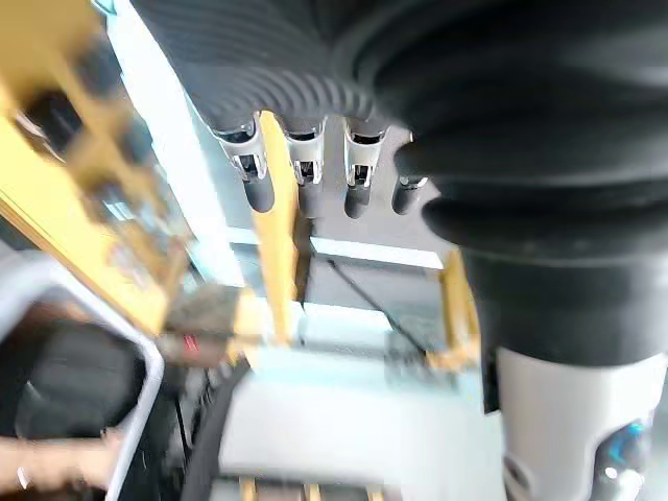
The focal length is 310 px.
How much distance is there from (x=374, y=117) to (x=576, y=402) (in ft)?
0.281

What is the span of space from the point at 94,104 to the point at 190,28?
0.851 metres

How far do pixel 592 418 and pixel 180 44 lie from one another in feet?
0.391

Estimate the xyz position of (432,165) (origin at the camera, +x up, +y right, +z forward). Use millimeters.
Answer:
(19, 18, 64)

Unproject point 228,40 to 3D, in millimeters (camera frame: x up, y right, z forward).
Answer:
(51, -27, 74)

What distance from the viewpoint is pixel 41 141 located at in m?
0.574

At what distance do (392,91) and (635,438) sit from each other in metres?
0.075

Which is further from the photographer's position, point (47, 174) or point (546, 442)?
point (47, 174)

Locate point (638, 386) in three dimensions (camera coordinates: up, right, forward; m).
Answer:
(-0.021, 0.049, 0.053)

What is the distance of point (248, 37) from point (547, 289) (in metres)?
0.082

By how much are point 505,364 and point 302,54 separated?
8.2cm

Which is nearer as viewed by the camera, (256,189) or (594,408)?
(594,408)

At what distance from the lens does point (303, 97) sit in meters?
0.090

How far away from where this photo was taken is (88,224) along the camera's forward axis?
734 mm

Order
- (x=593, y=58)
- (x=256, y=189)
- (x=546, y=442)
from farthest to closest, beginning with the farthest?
(x=256, y=189)
(x=546, y=442)
(x=593, y=58)

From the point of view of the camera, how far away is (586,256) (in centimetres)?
5.0

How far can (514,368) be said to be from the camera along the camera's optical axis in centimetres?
6.7

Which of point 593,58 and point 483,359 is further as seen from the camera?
point 483,359

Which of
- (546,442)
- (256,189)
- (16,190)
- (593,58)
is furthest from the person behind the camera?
(16,190)

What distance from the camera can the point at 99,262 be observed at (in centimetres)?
79.2

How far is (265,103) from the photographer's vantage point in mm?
98

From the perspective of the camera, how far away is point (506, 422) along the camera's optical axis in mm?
73

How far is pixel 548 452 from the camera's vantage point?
0.066 metres
